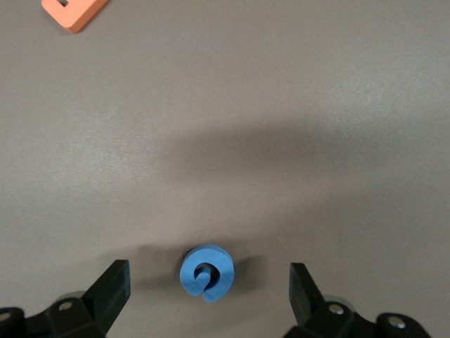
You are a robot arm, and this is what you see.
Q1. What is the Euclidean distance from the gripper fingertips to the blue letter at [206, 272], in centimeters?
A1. 0.3 centimeters

